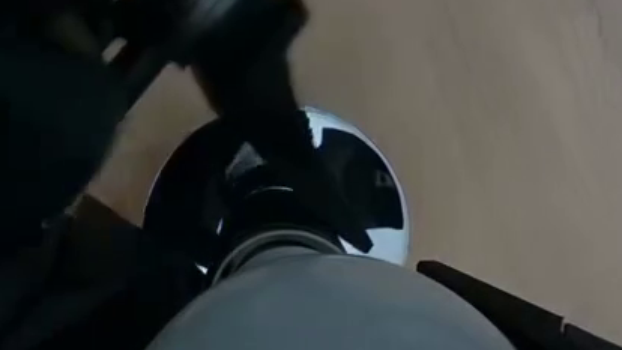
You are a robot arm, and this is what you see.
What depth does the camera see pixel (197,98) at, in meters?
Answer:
about 0.220 m
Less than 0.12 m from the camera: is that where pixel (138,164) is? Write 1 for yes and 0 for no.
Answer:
0
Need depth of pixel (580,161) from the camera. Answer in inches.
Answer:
about 9.5 in
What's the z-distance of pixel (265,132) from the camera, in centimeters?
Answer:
about 10.9 cm
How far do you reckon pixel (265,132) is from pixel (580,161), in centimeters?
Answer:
about 18.9 cm
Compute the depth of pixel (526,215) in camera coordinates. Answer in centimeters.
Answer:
about 23.8 cm
